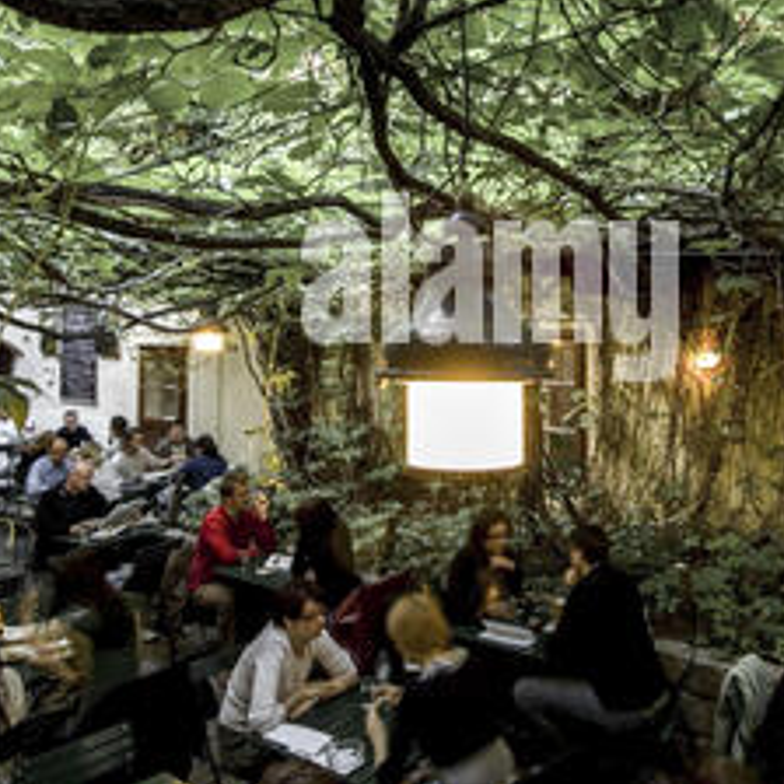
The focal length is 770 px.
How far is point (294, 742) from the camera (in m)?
3.654
